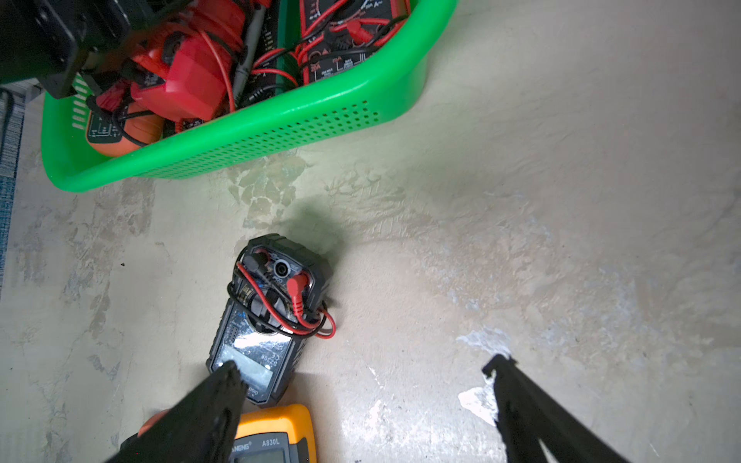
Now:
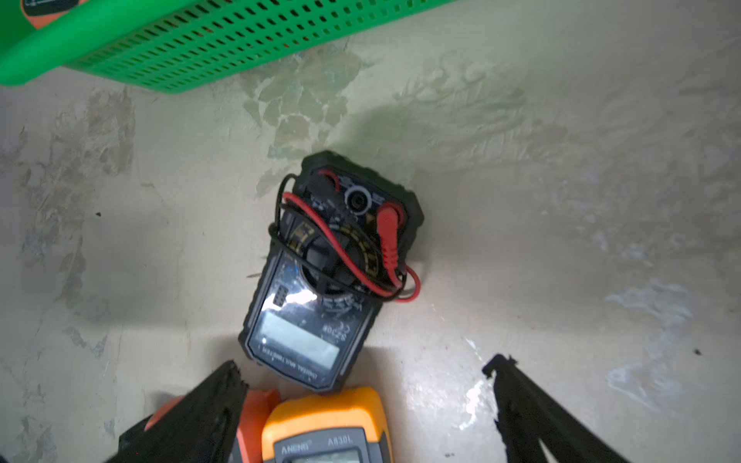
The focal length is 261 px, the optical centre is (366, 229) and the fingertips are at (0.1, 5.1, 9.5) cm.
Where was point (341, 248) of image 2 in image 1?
[268, 302]
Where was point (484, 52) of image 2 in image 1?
[380, 161]
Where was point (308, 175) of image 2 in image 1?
[251, 252]
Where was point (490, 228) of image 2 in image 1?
[384, 285]
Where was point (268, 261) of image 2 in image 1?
[226, 308]
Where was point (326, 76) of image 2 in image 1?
[283, 171]
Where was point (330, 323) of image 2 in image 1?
[266, 353]
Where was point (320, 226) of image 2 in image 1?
[255, 287]
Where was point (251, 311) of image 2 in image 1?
[214, 343]
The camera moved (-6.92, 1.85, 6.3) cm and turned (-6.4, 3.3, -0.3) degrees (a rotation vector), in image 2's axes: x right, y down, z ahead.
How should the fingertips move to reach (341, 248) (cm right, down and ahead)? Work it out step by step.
Match in image 1: (268, 302)
Lens distortion: small
Corrected for the turn = (268, 302) rotated by (6.4, -3.3, 0.3) degrees = (253, 272)
Shift in x = 253 - 341 = -88 px
Pixels from centre = 253 - 366 = -113 px
Depth = (focal length * move right - pixels from centre * move ahead) / shift = (261 * (-6.92) - (-113) * 6.3) / (-88) = (-1806.12 - (-711.9)) / (-88) = -1094.22 / (-88) = 12.4 cm
Right of the camera = (x - centre x) * depth / focal length = (341 - 366) * 12.4 / 261 = -1.2 cm
Down from the camera = (y - centre y) * depth / focal length = (248 - 229) * 12.4 / 261 = 0.9 cm
Offset = (right, down, depth) - fingertips = (-1.2, 0.9, 12.4) - (0.1, 5.1, 9.5) = (-1.3, -4.2, 2.9) cm
Between the fingers? no
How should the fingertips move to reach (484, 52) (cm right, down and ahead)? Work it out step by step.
Match in image 1: (380, 161)
Lens distortion: small
Corrected for the turn = (380, 161) rotated by (6.4, -3.3, 0.3) degrees = (366, 129)
Shift in x = 366 - 484 = -118 px
Pixels from centre = 366 - 366 = 0 px
Depth = (focal length * move right - pixels from centre * move ahead) / shift = (261 * (-6.92) - 0 * 6.3) / (-118) = (-1806.12 - 0) / (-118) = -1806.12 / (-118) = 15.3 cm
Right of the camera ≈ 6.9 cm
Down from the camera ≈ -9.7 cm
Offset = (right, down, depth) - fingertips = (6.9, -9.7, 15.3) - (0.1, 5.1, 9.5) = (6.8, -14.8, 5.8) cm
Between the fingers? no
